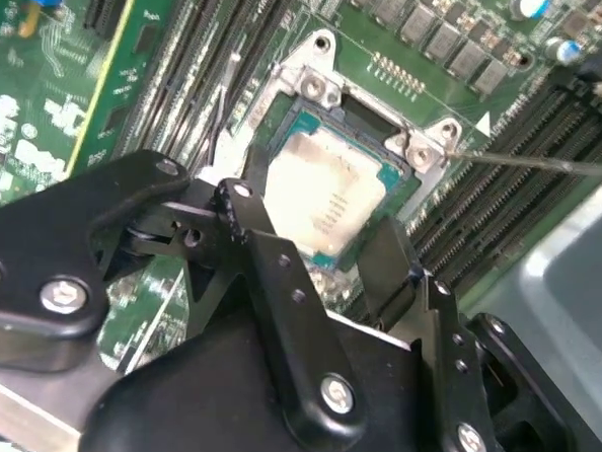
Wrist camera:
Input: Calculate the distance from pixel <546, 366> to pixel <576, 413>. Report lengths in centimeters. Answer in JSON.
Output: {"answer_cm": 5.2}
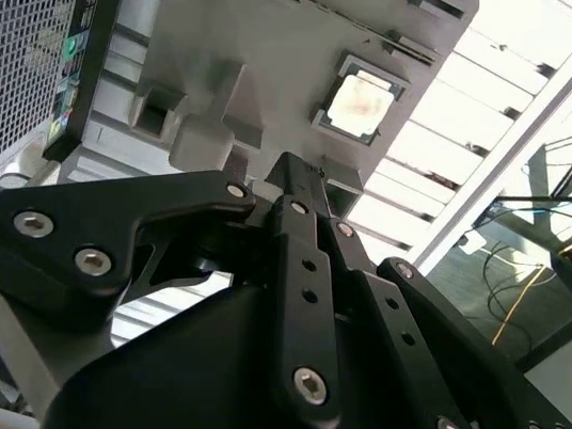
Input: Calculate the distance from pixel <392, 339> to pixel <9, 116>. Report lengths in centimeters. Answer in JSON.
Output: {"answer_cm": 25.4}
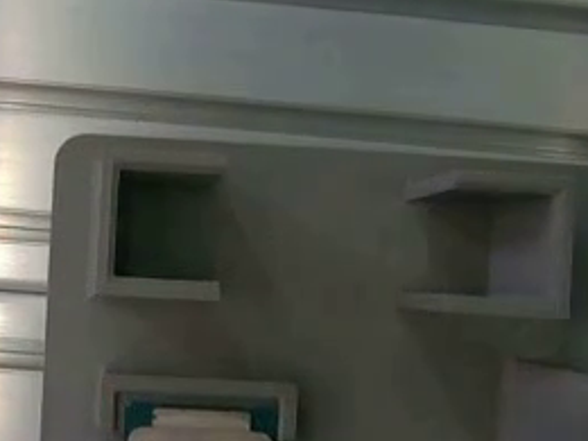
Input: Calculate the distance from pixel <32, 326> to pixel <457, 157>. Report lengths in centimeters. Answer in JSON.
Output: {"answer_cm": 14.1}
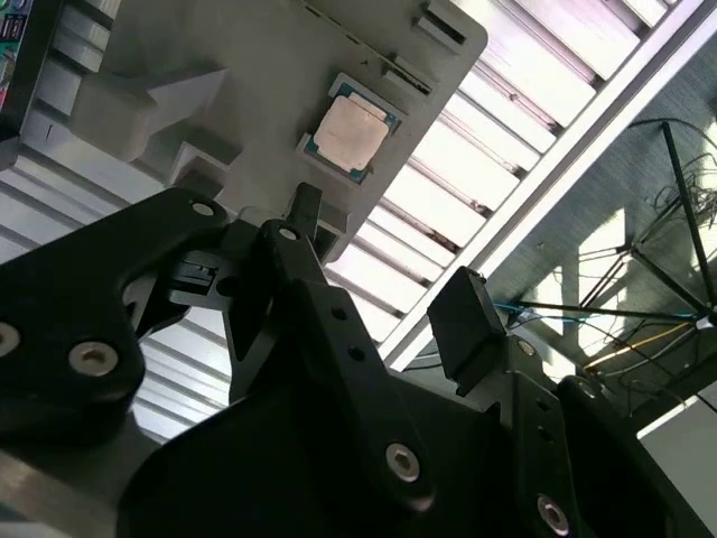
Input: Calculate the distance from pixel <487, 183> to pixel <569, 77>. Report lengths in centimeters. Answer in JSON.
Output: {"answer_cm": 9.2}
